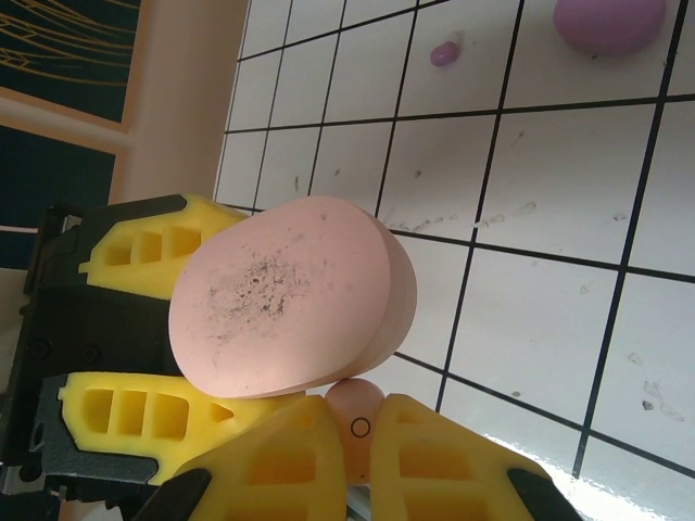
Query: Looking at this photo, is the pink case near 293,293 farther from the camera than the purple bud near 444,53? Answer yes or no.
Result: no
Query: depth of point 320,225
Reply in plain English.
Result: Somewhere near 88 mm.
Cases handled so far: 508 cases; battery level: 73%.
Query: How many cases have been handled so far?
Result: So far, 508 cases have been handled.
Query: Assess if the pink bud near 350,414 is at a larger distance from the camera than point 679,201. Answer yes or no.
Result: no
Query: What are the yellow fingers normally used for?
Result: They are used for gripping and holding objects.
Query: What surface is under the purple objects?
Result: White tiles with dark lines
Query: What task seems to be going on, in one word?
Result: Manipulation
